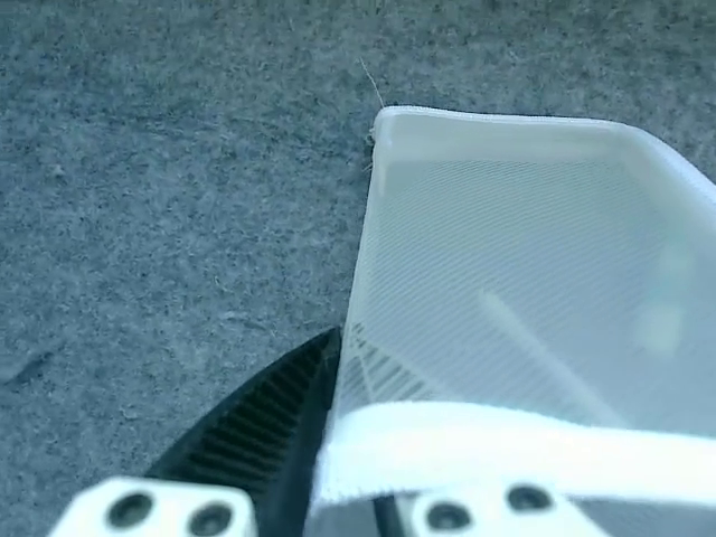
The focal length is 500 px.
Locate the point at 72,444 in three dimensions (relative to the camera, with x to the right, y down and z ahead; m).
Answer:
(-0.148, 0.090, 0.263)

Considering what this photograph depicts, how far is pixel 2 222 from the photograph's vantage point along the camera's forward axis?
264mm

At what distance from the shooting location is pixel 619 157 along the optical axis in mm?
250

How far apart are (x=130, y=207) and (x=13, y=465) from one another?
0.149 m

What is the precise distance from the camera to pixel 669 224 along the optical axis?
236mm

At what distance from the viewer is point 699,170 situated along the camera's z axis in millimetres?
253

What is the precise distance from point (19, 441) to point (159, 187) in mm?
152

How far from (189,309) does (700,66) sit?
287mm

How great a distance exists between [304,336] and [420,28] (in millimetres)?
167

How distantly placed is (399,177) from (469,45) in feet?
0.257

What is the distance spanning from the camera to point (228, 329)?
0.260 metres

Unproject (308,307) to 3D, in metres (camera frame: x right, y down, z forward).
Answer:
(-0.026, 0.019, 0.259)

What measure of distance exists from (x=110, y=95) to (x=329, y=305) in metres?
0.157

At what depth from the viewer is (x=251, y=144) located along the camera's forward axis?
10.24 inches

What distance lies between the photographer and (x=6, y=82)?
26.4 cm

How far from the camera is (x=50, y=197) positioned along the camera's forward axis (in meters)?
0.263

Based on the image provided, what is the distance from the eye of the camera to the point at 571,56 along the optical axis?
0.256 m

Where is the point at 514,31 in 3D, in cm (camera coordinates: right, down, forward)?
(7.9, -12.1, 25.6)
